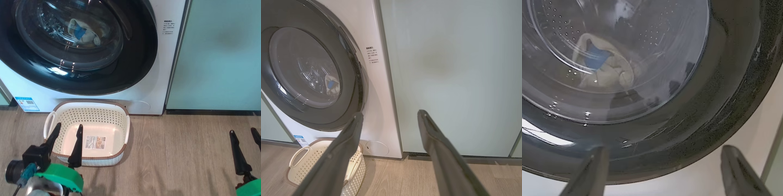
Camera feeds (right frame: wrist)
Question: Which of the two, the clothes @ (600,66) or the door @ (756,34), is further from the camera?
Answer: The clothes

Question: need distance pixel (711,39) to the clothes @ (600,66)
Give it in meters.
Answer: 0.162 meters

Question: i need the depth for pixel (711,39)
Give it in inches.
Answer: 14.6 inches

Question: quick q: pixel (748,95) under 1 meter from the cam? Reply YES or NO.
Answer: YES

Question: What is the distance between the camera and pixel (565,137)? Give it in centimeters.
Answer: 44.0 centimeters

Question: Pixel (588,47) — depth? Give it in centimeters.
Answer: 41.4 centimeters

